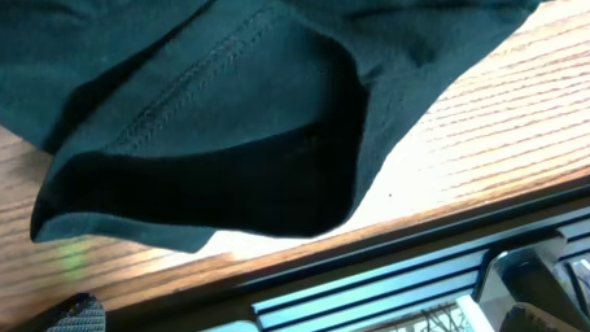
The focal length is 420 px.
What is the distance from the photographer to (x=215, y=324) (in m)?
0.201

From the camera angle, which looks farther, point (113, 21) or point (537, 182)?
point (537, 182)

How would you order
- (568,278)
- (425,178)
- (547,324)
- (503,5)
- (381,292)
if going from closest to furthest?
(547,324) → (503,5) → (425,178) → (381,292) → (568,278)

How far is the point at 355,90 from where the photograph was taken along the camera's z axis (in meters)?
0.145

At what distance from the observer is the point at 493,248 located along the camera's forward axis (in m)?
0.225

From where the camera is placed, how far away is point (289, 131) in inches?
6.07

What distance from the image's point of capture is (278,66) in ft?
0.454

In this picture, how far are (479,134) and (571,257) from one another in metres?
0.129

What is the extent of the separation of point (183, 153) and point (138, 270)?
8.9 centimetres

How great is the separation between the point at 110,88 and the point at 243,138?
4.4cm

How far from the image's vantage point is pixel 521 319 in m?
0.086

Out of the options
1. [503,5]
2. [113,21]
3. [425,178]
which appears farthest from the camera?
[425,178]

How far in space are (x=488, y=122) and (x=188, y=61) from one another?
0.133 meters

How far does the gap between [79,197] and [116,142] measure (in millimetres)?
23

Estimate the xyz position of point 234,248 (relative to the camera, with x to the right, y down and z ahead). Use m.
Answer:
(-0.030, 0.040, 0.207)

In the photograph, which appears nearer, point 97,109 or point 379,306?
point 97,109

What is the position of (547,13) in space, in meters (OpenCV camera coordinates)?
(0.095, -0.058, 0.156)

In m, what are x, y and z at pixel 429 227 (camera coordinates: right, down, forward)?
(0.072, 0.033, 0.223)

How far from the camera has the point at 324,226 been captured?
0.148 metres

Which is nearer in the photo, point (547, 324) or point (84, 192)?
point (547, 324)

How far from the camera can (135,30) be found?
0.123 m

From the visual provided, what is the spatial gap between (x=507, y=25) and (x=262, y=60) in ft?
0.276

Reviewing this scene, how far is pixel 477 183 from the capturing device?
0.702ft
